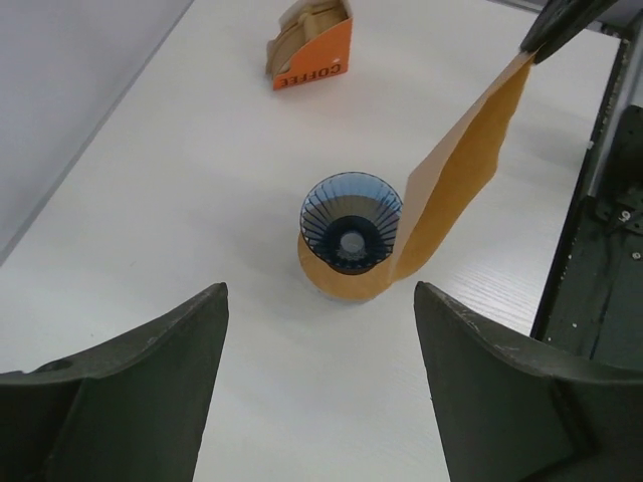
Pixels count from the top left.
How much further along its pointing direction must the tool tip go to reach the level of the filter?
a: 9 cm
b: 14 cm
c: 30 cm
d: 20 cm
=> d
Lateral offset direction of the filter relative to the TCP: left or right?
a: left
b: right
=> b
